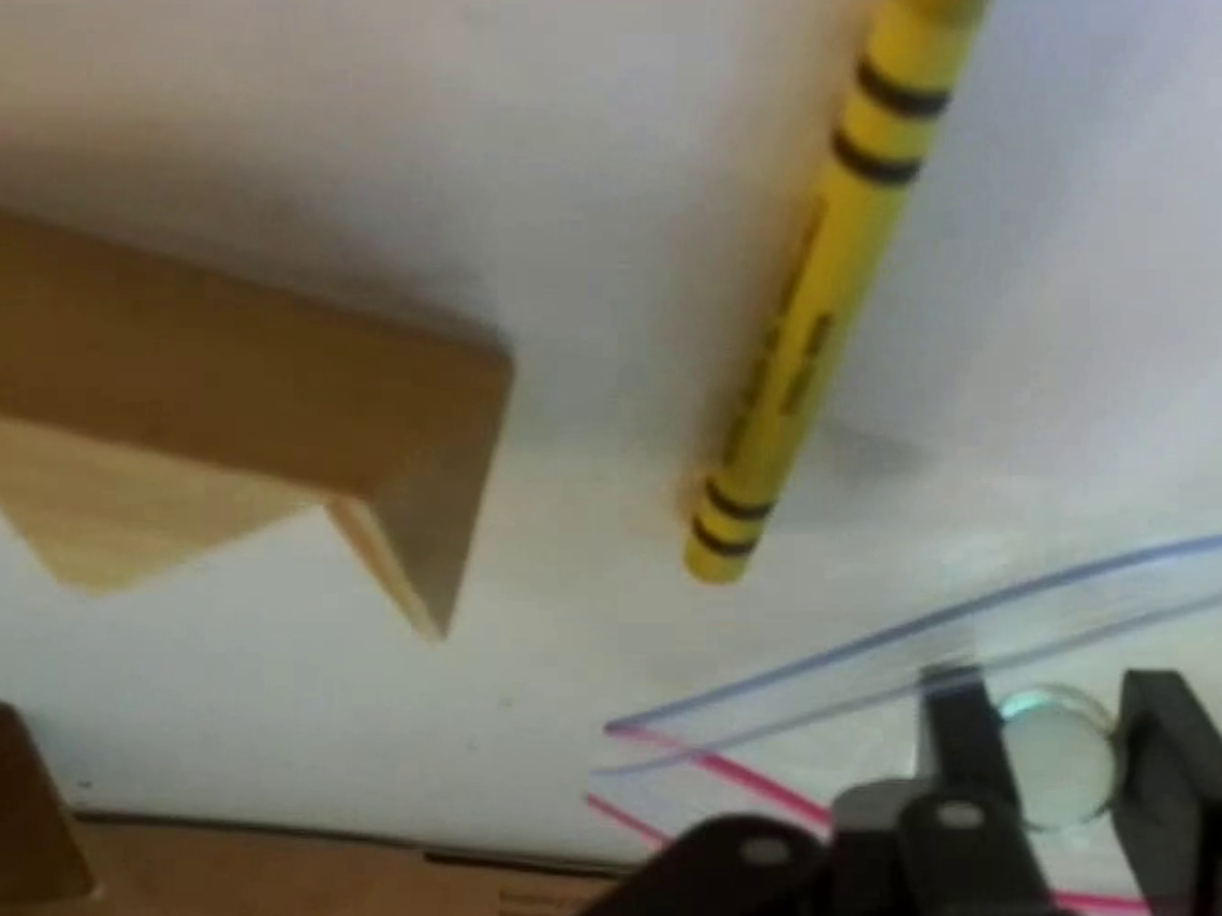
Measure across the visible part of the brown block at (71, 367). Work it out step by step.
Physical size ~ 2.6 cm
Edge pixels: (37, 555), (95, 240)
Size in the image = sqrt((95 - 37)**2 + (555 - 240)**2) = 320 px
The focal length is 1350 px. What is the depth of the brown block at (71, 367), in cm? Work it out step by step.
Depth = focal length * physical size / size in the image = 1350 * 2.6 / 320 = 11.0 cm
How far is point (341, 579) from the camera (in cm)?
15.5
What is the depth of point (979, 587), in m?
0.18
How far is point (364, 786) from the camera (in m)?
0.20
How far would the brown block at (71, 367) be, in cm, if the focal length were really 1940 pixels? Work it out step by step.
Depth = focal length * physical size / size in the image = 1940 * 2.6 / 320 = 15.8 cm
